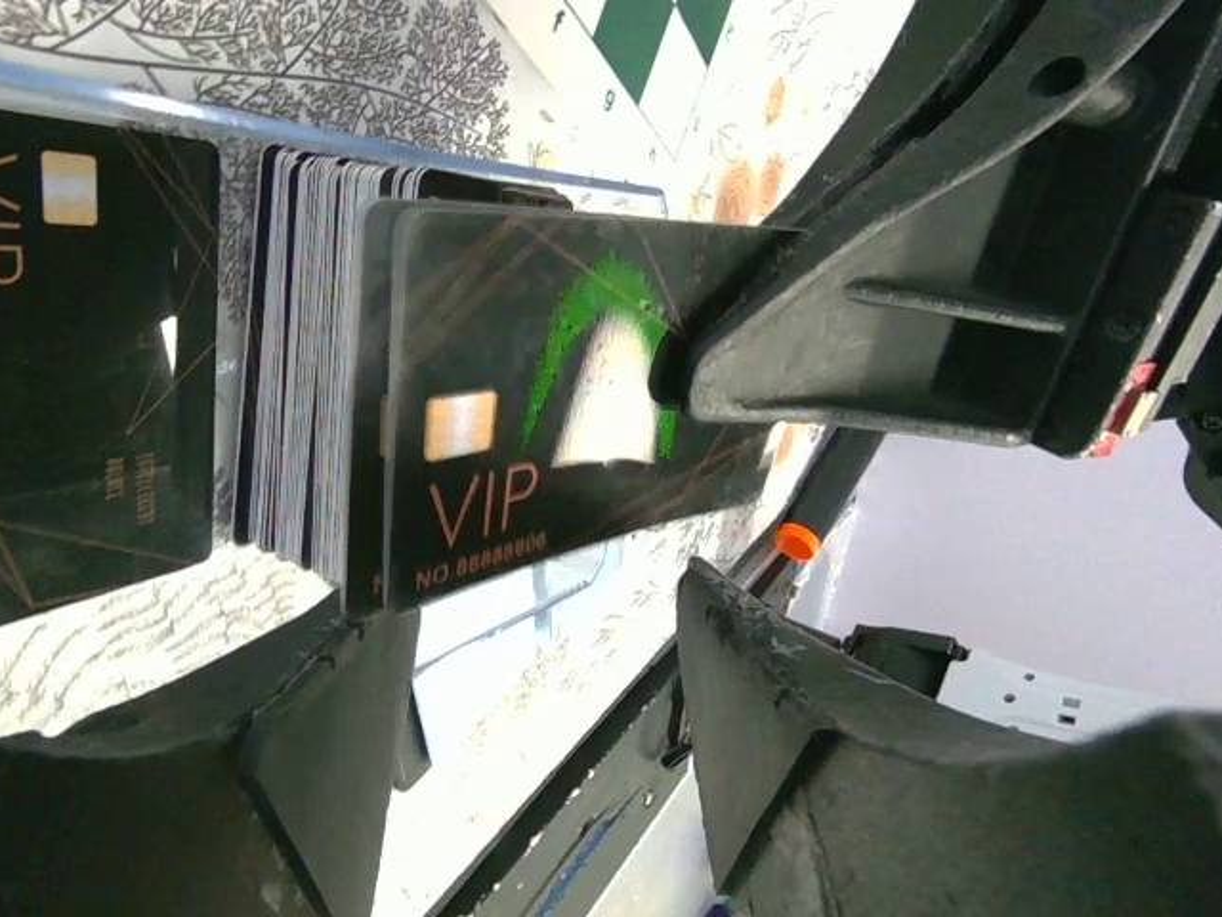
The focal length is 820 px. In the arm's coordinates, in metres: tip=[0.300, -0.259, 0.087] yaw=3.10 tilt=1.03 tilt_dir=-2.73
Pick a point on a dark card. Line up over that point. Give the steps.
Dark card: at (44, 214)
Where the gripper would land: (260, 461)
Offset right in the image ≈ -0.036 m
Offset up in the image ≈ 0.062 m
Image right, in the arm's axes = (cos(yaw), sin(yaw)) = (cos(3.10), sin(3.10)) = (-0.999, 0.042)
Image up, in the arm's axes = (-sin(yaw), cos(yaw)) = (-0.042, -0.999)
Move = offset right × image right + offset up × image up = -0.036 × (-0.999, 0.042) + 0.062 × (-0.042, -0.999) = (0.033, -0.063) m
New position = tip + move = (0.300, -0.259) + (0.033, -0.063) = (0.333, -0.322) m
Distance to move = √(0.033² + (-0.063)²) = 0.071 m
Lined up before the move (within 0.02 m)? 0.071 ≥ 0.02, so no
